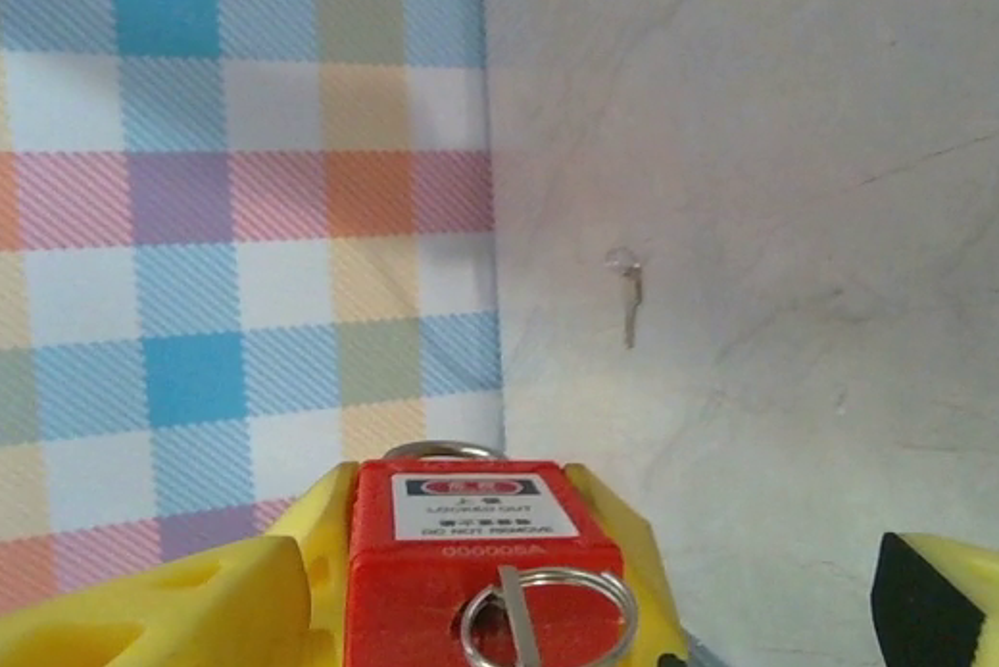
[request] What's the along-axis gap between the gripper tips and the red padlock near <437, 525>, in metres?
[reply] 0.016 m
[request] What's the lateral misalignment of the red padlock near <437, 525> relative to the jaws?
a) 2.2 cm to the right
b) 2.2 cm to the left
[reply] b) 2.2 cm to the left
